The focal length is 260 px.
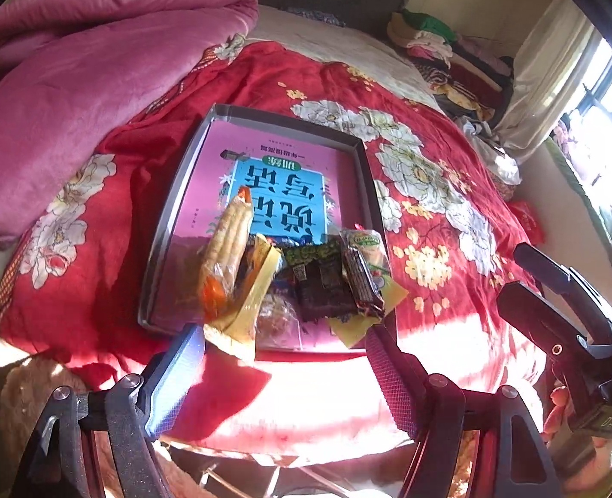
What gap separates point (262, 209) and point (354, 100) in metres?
0.403

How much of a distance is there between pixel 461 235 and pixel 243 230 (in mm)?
341

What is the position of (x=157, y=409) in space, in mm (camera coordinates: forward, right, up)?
(62, -45, -50)

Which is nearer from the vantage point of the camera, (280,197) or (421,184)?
(280,197)

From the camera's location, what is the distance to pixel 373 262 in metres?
0.243

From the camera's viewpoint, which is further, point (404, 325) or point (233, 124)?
point (233, 124)

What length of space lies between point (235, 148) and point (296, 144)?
0.089m

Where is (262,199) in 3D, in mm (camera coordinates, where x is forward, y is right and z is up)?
(288, -47, 55)

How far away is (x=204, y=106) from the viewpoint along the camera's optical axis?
33.0 centimetres

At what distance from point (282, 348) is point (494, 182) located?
1554 millimetres

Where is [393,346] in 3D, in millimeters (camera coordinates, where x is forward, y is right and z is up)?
(93, 34, -37)

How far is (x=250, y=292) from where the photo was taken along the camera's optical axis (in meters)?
0.165

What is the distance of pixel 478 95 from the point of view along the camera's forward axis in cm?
130.4

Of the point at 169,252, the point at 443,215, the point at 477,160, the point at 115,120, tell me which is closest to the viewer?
the point at 169,252

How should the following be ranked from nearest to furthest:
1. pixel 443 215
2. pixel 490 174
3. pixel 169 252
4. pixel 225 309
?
pixel 225 309, pixel 169 252, pixel 443 215, pixel 490 174

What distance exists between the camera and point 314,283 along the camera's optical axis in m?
0.219

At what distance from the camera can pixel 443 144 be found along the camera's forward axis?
0.563m

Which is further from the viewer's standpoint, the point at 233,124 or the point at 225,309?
the point at 233,124

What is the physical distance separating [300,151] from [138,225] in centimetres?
23.0

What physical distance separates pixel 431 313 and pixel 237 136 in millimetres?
336

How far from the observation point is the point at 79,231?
205mm

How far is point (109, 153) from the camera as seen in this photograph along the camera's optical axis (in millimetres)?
250

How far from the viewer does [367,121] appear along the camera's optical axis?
0.471 m
